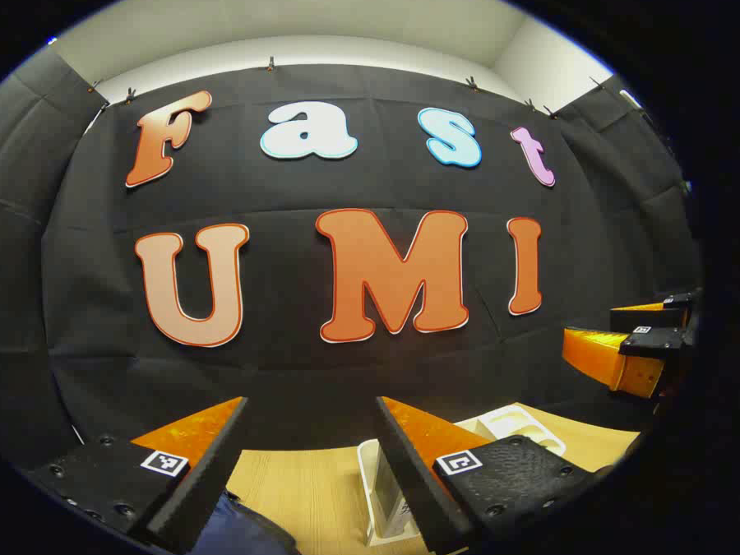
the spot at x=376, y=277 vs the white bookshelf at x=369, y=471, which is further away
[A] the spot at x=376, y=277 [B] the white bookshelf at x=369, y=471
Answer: [A] the spot at x=376, y=277
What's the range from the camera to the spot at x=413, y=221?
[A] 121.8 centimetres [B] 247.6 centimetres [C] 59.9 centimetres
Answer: [C] 59.9 centimetres
